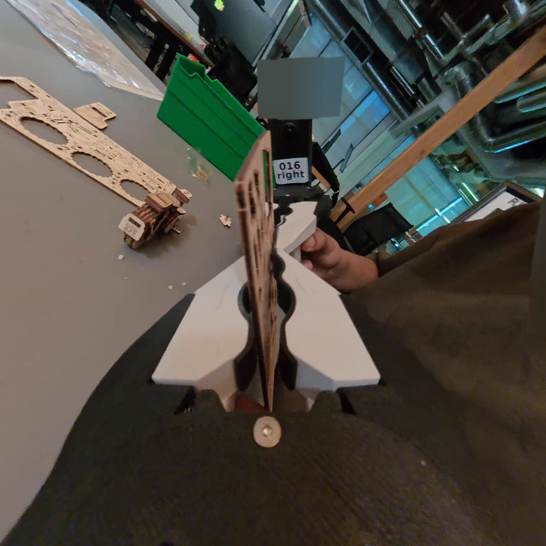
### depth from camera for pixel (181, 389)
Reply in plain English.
It's roughly 6.2 centimetres from the lens.

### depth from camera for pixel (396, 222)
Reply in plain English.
It's roughly 213.8 centimetres from the lens.

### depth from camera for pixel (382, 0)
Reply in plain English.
It's roughly 334.9 centimetres from the lens.

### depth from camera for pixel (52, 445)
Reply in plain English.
It's roughly 10.3 centimetres from the lens.

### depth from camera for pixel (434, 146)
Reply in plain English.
It's roughly 233.5 centimetres from the lens.

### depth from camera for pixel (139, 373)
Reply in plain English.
It's roughly 6.6 centimetres from the lens.

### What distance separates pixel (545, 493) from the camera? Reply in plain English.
It's about 13.3 centimetres away.

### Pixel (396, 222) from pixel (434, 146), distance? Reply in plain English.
About 95.4 centimetres apart.

